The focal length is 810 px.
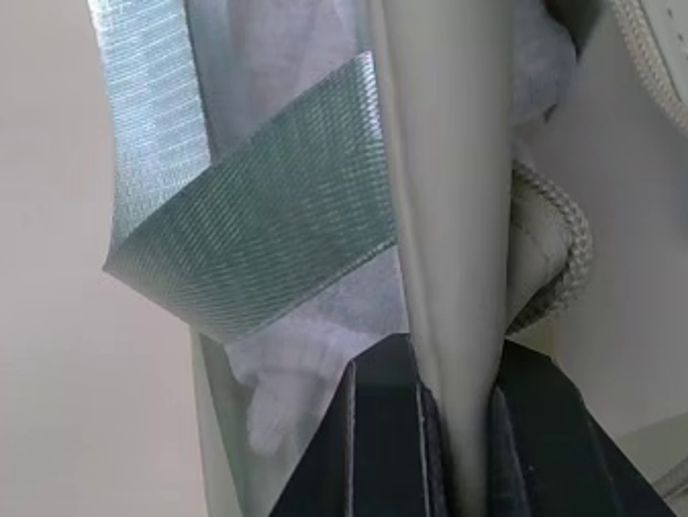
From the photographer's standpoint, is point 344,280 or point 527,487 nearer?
point 527,487

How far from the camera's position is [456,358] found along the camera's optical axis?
2.88 inches

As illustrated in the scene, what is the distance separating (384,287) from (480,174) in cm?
2.1

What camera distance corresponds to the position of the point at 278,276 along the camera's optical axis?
0.348 ft

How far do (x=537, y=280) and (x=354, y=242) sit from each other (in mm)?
21

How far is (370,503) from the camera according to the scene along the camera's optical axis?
2.45 inches

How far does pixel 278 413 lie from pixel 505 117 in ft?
0.233

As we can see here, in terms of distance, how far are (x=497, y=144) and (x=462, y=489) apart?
0.032 metres

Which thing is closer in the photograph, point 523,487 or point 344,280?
point 523,487

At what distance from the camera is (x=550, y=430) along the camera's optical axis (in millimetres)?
68

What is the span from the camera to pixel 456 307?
7.4cm

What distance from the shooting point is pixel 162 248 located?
4.72 inches

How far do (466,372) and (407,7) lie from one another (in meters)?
0.034

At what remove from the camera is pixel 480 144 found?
75 millimetres

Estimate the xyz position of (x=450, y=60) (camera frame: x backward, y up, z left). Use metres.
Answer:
(-0.075, 0.018, -0.010)

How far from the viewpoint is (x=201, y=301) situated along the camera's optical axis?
12.3 cm

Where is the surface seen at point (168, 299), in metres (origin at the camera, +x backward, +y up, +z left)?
(-0.128, -0.007, 0.028)

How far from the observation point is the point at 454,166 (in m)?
0.074

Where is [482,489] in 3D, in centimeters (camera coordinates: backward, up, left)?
(-7.2, -2.1, -1.2)
